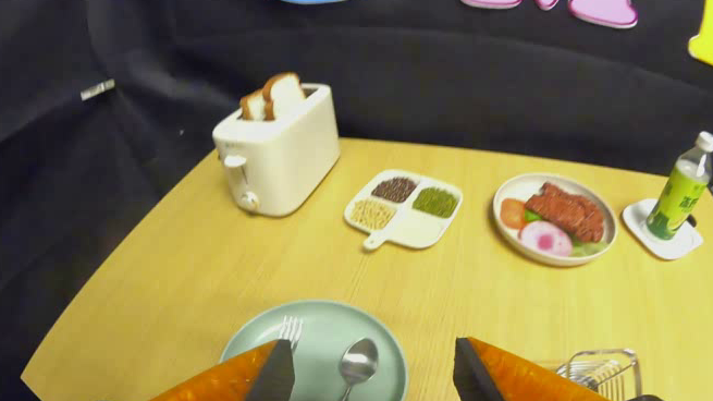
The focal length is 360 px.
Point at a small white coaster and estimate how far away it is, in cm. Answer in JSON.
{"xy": [671, 247], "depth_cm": 42.8}
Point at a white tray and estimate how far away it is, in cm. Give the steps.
Position in the image: (403, 214)
Endpoints: (345, 210), (457, 210)
Size in pixels = 457 - 345 = 112 px
Actual size ~ 17.7 cm
Depth = focal length * actual size / size in pixels = 360 * 17.7 / 112 = 56.9 cm
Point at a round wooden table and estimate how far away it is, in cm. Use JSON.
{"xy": [433, 313], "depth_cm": 41.1}
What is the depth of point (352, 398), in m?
0.319
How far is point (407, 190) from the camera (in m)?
0.604
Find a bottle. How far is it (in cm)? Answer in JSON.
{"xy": [681, 187], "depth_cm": 37.3}
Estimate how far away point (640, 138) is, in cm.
63.9
